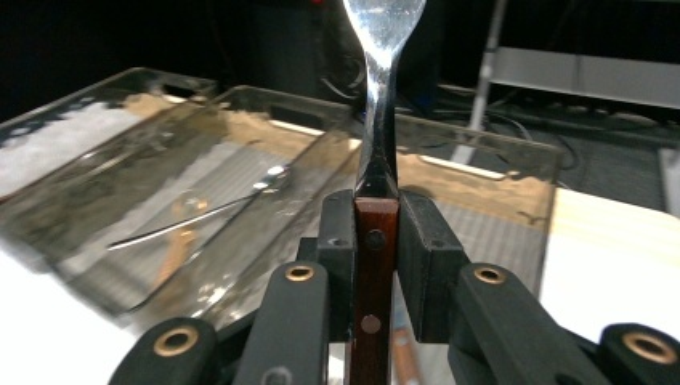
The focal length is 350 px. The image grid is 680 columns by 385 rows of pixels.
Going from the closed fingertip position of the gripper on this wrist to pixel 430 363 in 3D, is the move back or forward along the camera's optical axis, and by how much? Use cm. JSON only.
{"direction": "forward", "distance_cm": 11.8}

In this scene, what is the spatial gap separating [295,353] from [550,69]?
158.5 centimetres

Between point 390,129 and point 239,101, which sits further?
point 239,101

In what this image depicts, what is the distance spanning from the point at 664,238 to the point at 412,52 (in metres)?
1.27

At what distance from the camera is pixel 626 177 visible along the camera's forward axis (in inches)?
52.45

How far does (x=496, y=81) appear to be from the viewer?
146.3cm

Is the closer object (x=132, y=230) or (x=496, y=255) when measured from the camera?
(x=496, y=255)

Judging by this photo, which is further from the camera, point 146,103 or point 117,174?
point 146,103

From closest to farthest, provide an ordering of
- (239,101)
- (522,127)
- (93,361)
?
(93,361), (239,101), (522,127)

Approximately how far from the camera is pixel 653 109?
148.4 cm

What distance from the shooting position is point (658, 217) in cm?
30.7

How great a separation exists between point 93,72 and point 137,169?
72.4cm

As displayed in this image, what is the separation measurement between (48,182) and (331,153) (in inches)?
9.61

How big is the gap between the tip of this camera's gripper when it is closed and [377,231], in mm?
22

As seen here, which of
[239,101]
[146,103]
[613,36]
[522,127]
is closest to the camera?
[239,101]

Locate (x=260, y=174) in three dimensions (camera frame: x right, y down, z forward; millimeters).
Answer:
(-91, -21, 401)

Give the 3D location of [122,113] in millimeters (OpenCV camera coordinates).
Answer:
(-304, -111, 484)

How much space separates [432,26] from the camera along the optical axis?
1.24 m

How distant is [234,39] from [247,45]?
0.06m

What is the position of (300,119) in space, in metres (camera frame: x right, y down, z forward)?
(-0.045, -0.085, 0.406)

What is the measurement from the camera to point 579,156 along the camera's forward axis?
4.735ft

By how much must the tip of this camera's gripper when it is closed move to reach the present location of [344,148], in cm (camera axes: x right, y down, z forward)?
(-0.4, -5.2, 24.8)

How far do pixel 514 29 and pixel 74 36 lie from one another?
4.727 feet

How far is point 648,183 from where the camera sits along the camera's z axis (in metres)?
1.30

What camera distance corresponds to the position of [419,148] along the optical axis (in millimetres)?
347

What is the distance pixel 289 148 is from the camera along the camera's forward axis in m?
0.43

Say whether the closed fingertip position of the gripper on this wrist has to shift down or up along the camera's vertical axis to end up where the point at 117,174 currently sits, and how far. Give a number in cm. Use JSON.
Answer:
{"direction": "up", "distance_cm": 2.5}
